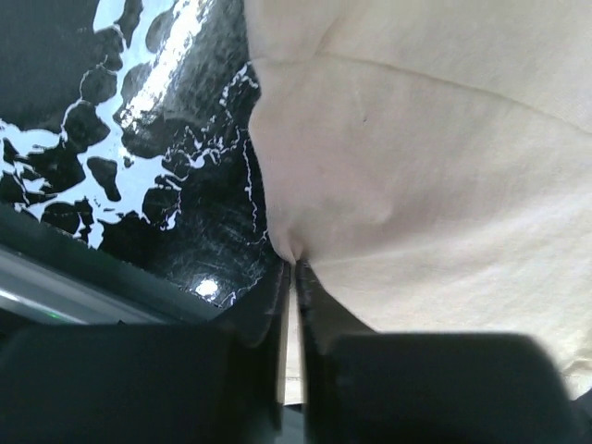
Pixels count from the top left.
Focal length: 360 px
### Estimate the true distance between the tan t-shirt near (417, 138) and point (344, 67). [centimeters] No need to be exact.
4

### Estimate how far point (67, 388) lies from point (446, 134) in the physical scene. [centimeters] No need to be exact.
13

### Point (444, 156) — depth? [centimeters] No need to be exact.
13

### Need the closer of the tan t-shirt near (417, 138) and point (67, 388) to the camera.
point (67, 388)

